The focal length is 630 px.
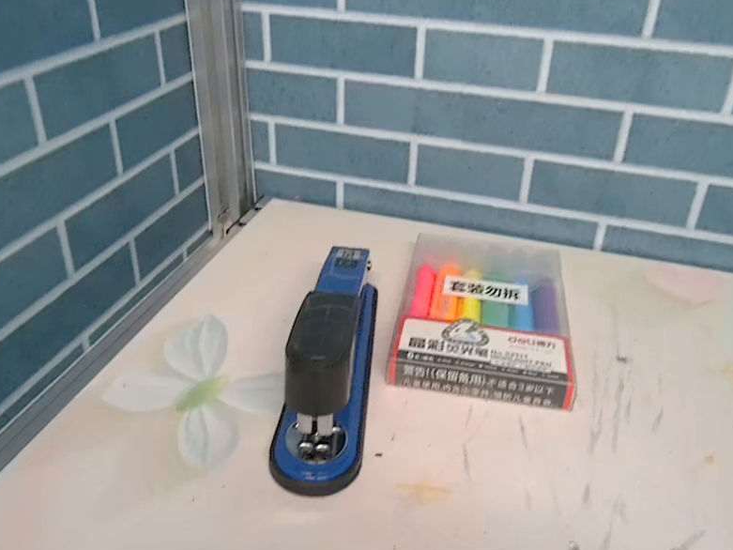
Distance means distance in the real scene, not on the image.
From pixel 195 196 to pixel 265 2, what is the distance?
5.91 inches

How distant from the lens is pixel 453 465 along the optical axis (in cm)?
28.6

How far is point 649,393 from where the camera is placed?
1.077ft

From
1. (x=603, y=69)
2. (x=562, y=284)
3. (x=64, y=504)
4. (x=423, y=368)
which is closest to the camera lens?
(x=64, y=504)

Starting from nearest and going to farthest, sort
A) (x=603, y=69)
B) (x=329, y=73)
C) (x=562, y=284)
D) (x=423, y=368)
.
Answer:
(x=423, y=368) → (x=562, y=284) → (x=603, y=69) → (x=329, y=73)

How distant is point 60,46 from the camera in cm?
35.9

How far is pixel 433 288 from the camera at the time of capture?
388mm

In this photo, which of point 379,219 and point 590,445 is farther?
point 379,219

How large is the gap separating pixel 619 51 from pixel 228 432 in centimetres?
33.9

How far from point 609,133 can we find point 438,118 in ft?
0.408

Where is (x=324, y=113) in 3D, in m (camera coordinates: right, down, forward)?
(-0.034, -0.120, 0.504)

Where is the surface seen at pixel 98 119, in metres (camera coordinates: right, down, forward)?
(-0.168, -0.091, 0.398)

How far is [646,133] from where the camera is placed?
1.445 ft

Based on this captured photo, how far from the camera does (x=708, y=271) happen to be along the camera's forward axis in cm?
43.5

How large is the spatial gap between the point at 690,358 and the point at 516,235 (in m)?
0.176

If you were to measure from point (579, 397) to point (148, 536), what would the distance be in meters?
0.212

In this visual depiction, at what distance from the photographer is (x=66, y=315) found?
393mm

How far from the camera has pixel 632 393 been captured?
32.8cm

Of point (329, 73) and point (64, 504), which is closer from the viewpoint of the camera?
point (64, 504)

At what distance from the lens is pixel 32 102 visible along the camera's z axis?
1.134 ft

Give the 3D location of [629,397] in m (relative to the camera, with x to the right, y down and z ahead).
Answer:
(0.137, 0.060, 0.326)

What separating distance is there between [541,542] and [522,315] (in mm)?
130
